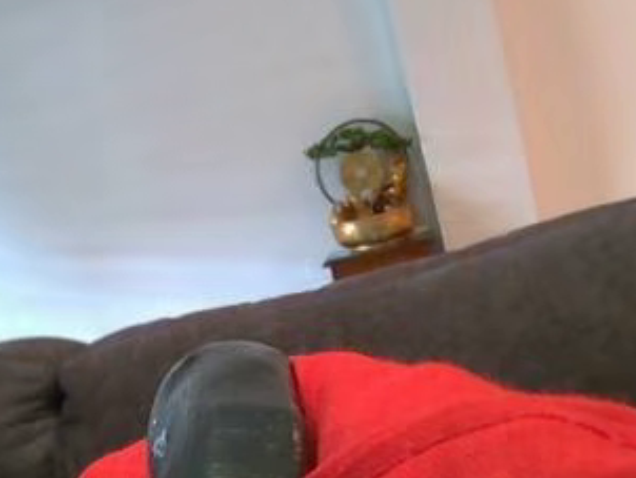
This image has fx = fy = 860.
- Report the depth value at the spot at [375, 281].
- About 59.5 cm
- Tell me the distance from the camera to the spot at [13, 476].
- About 59.5 cm
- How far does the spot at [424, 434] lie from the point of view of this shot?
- About 6.1 cm
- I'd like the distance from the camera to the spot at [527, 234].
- About 58.8 cm
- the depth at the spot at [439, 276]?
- About 57.6 cm
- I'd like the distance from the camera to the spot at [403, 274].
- About 59.0 cm
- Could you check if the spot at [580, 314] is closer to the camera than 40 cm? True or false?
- False
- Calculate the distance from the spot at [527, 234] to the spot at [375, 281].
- About 10.5 cm
